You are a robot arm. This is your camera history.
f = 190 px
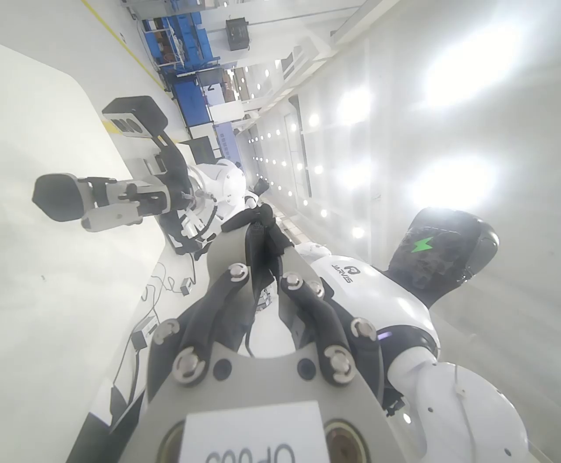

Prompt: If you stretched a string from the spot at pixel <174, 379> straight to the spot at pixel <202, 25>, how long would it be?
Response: 7.185 metres

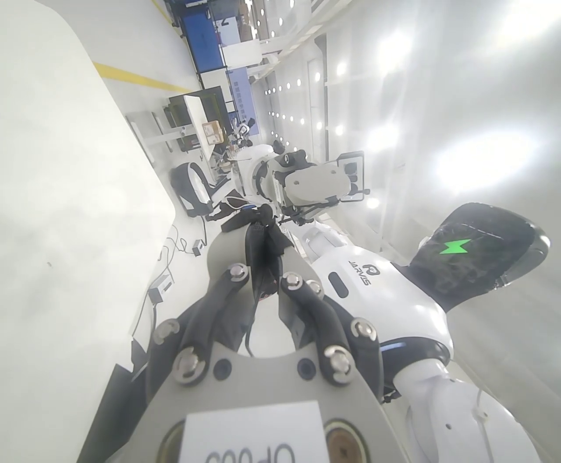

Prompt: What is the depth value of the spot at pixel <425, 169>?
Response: 3.834 metres

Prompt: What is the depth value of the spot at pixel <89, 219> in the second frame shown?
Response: 0.412 metres

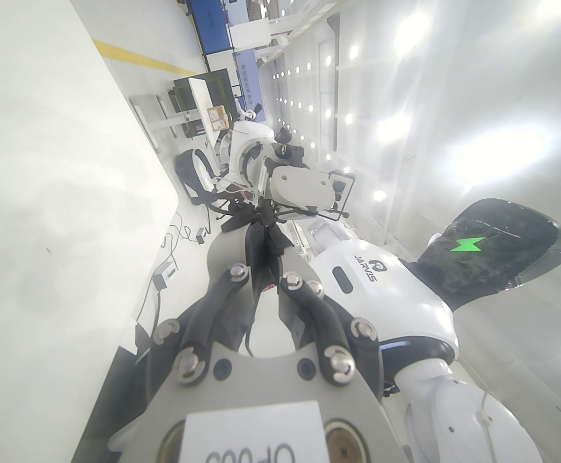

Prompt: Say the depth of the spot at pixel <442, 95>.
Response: 3.378 metres

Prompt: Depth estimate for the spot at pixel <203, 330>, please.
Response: 0.071 metres

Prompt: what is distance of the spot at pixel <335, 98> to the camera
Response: 5.738 metres

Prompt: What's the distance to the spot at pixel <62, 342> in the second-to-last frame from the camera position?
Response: 0.306 metres

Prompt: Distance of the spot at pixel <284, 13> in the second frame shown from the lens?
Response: 5.656 metres

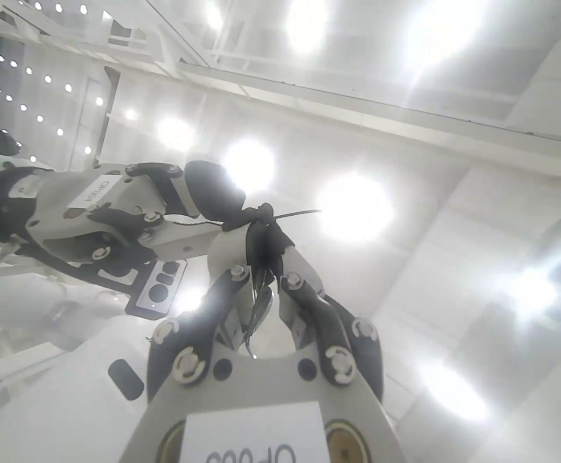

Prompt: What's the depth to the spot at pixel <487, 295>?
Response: 3.331 metres

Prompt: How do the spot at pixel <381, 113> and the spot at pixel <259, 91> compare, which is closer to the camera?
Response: the spot at pixel <381, 113>

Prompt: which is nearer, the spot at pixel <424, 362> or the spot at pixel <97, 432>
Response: the spot at pixel <97, 432>

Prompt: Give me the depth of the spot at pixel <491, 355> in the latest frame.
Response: 3.183 metres

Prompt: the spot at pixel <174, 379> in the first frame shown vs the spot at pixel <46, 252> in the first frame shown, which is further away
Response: the spot at pixel <46, 252> in the first frame shown

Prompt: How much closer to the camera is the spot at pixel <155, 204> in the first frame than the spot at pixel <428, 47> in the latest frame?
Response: 2.561 metres

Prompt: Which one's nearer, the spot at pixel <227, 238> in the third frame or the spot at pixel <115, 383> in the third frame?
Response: the spot at pixel <227, 238> in the third frame

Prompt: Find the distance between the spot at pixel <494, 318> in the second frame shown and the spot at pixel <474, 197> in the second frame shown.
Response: 2.125 metres

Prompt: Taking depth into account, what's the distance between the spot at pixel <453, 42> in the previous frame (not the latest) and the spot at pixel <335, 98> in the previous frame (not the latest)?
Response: 2.955 metres

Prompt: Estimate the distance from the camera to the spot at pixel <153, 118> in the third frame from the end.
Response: 2.328 metres

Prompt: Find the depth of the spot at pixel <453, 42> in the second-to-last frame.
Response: 3.094 metres

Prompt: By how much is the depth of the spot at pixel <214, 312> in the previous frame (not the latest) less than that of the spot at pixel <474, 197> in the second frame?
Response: 3.197 metres

